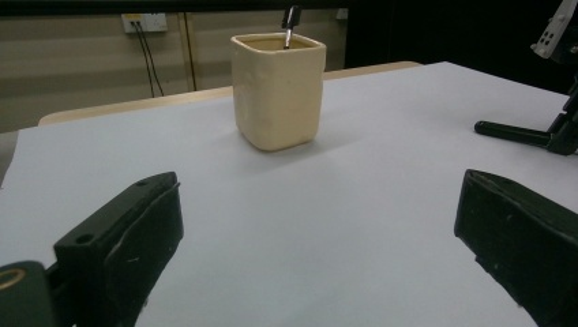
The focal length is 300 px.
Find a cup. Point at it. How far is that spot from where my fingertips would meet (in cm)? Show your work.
Where the fingertips would meet: pixel (314, 183), depth ≈ 11.4 cm
Cup: pixel (277, 89), depth ≈ 28.3 cm
Forward = object depth - fingertip depth = 28.3 - 11.4 = 16.9 cm
Right of the fingertips ≈ -2.1 cm
Down from the fingertips ≈ -7.9 cm
Distance = √(forward² + right² + down²) = √(16.9² + (-2.1)² + (-7.9)²) = 18.8 cm
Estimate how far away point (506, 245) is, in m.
0.073
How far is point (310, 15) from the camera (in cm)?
165.7
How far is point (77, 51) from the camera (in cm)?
115.8
